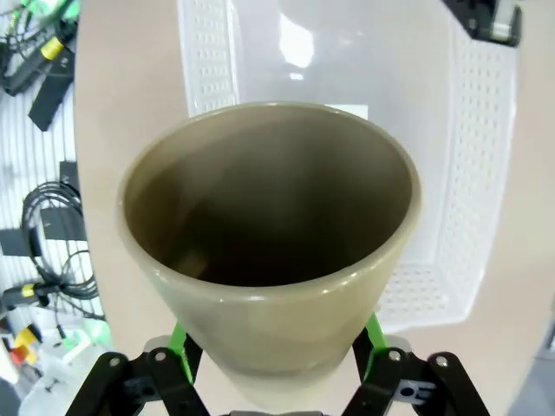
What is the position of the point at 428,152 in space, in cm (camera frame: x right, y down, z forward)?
(14.2, -6.3, 27.1)

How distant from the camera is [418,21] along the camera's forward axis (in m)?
0.239

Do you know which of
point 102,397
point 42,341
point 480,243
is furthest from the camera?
point 42,341

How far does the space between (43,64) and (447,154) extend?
637mm

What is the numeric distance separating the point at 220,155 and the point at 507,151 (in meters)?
0.185

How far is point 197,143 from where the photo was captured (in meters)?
0.112

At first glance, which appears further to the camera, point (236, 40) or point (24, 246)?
point (24, 246)

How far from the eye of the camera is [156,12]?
0.848ft

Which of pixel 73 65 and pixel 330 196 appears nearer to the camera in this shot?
pixel 330 196

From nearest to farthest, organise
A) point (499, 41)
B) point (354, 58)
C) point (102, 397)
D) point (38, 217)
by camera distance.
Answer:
point (102, 397)
point (499, 41)
point (354, 58)
point (38, 217)

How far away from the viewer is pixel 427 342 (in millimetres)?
323

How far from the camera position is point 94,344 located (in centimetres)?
53.5

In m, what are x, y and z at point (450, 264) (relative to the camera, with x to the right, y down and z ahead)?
(0.176, 0.048, 0.289)

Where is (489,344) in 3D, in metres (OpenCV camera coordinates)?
(0.271, 0.163, 0.318)

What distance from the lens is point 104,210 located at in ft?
1.045

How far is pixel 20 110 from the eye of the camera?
1.454ft

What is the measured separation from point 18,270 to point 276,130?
2.452 feet

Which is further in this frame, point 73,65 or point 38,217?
point 38,217

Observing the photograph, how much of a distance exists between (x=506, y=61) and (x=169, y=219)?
0.710 feet

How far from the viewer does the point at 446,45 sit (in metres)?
0.242

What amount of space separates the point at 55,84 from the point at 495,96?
24.06 inches

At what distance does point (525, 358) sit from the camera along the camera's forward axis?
32.0 cm

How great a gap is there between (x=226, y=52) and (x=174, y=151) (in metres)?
0.199
